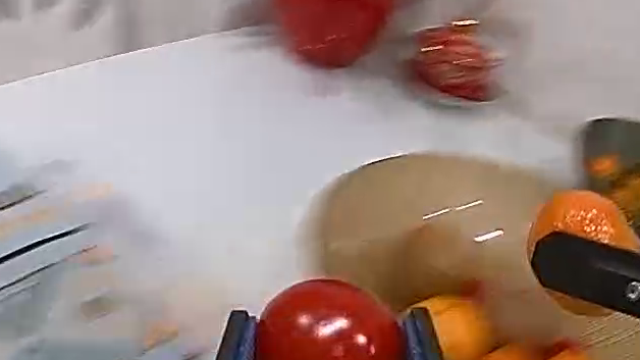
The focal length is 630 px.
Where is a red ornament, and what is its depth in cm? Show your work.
Pixel: (457, 60)
Endpoints: (412, 53), (498, 64)
Span in the image = sqrt((498 - 412)^2 + (64 - 53)^2) = 87 px
Real span: about 10.5 cm
Depth = focal length * real span / span in the image = 630 * 10.5 / 87 = 76.0 cm
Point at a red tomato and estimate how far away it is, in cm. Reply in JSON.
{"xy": [330, 350], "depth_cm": 11.6}
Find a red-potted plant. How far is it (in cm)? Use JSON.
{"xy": [341, 10], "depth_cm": 72.5}
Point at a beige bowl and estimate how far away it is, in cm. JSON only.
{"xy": [408, 204], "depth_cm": 47.9}
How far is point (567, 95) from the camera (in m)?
0.756
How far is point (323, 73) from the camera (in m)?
0.775
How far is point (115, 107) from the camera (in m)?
0.600
